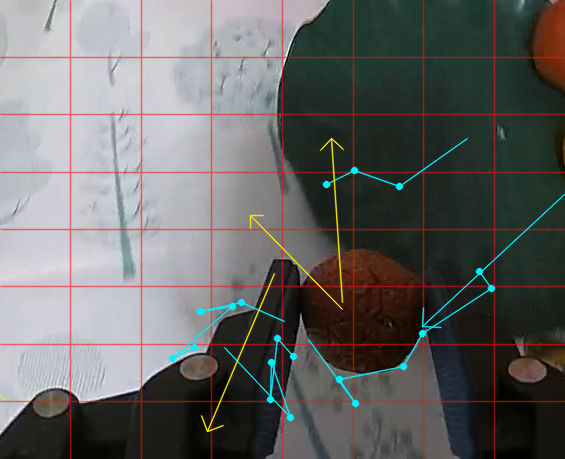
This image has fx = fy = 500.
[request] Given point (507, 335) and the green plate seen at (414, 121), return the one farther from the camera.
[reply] the green plate seen at (414, 121)
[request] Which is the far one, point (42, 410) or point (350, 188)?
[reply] point (350, 188)
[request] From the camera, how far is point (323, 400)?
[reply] 0.201 m
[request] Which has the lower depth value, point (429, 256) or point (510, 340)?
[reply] point (510, 340)
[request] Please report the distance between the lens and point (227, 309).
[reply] 0.218 m
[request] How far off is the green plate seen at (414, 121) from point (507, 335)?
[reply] 0.183 m
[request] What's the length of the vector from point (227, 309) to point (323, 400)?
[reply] 0.057 m
